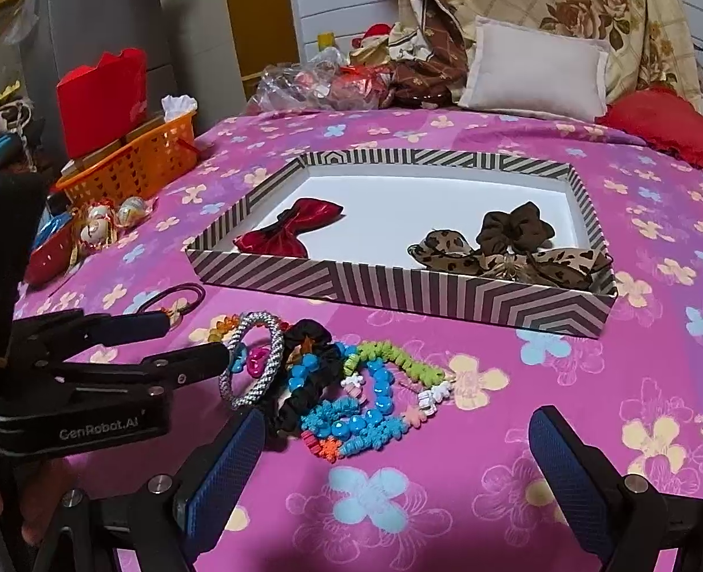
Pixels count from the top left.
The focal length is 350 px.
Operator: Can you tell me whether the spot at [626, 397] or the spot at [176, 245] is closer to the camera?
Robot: The nearer one is the spot at [626, 397].
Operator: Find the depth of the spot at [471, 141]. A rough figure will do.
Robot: 19 inches or so.
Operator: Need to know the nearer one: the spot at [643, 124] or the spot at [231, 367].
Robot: The spot at [231, 367] sits closer.
